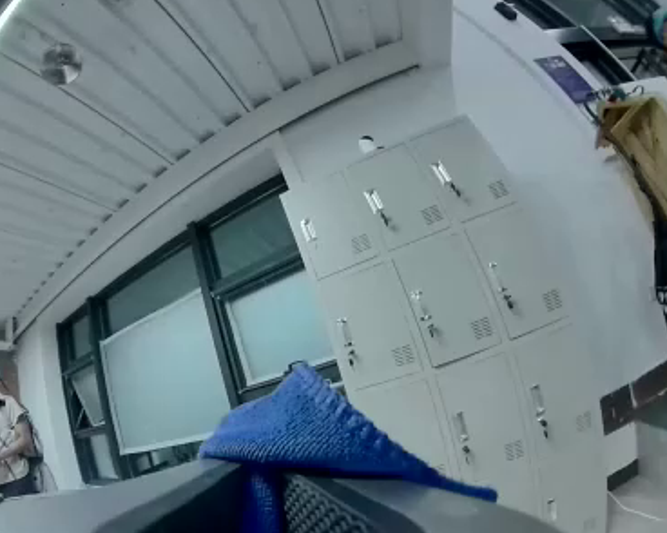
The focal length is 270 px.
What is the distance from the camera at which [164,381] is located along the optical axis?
6.634 feet

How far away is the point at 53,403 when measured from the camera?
1996 mm

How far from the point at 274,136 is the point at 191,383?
6.882 feet

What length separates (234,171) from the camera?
205.5 centimetres

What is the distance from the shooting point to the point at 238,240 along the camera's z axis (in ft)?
7.64

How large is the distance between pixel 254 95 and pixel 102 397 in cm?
328.9

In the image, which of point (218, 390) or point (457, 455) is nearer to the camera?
point (457, 455)

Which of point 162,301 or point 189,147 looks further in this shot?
point 162,301

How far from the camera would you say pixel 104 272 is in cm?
230.7

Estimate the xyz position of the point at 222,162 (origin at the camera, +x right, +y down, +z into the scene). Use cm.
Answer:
(-81.0, -83.5, 199.8)

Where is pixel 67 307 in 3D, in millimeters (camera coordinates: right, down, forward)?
(-3341, 345, 2446)

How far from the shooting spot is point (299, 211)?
1.22 metres

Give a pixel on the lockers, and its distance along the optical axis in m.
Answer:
[448, 300], 0.987 m

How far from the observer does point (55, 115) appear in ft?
3.83

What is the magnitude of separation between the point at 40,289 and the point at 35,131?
2.41m

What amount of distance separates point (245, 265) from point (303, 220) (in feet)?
3.95

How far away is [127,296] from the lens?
2505 mm

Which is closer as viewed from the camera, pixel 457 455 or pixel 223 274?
pixel 457 455
